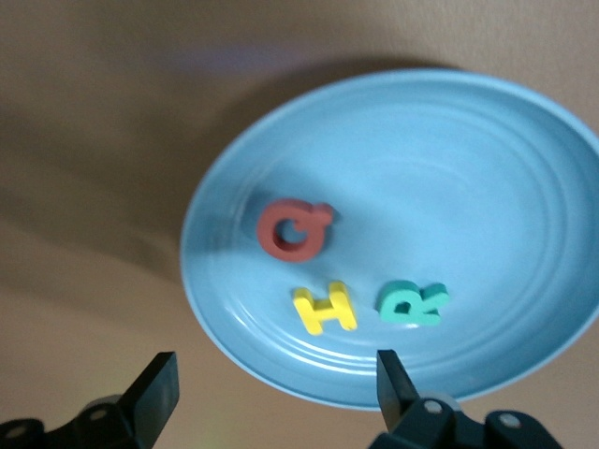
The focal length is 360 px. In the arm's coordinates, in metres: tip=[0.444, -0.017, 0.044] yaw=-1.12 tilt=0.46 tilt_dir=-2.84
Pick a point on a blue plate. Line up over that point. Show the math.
Blue plate: pixel (487, 168)
Spot straight below the gripper: (286, 293)
Offset right in the image: about 0.088 m
Offset up in the image: about 0.075 m
Image right, in the arm's axes = (cos(yaw), sin(yaw)) = (cos(-1.12), sin(-1.12)) = (0.436, -0.900)
Image up, in the arm's axes = (-sin(yaw), cos(yaw)) = (0.900, 0.436)
Move = offset right * image right + offset up * image up = 0.088 * (0.436, -0.900) + 0.075 * (0.900, 0.436) = (0.106, -0.046) m
Target = tip + move = (0.444, -0.017) + (0.106, -0.046) = (0.550, -0.063) m
Distance to move = sqrt(0.106^2 + (-0.046)^2) = 0.116 m
Lined up before the move (within 0.02 m)? 0.116 >= 0.02, so no
